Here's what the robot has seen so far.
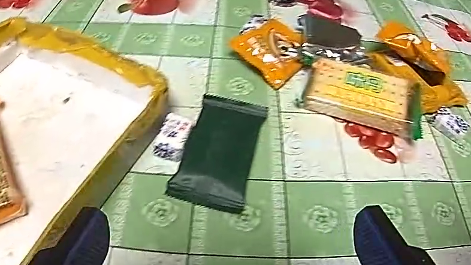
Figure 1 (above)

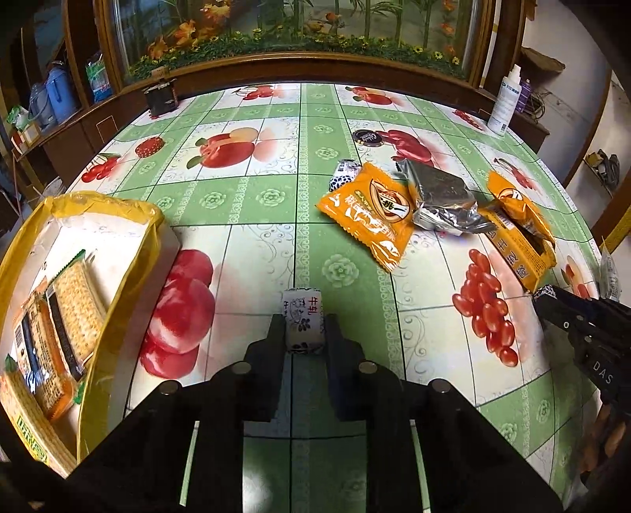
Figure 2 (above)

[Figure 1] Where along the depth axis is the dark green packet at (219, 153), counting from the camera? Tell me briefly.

That's 0.256 m.

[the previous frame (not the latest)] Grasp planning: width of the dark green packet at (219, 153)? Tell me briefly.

0.050 m wide.

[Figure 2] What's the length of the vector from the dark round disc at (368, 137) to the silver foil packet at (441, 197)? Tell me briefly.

Around 0.133 m, point to point.

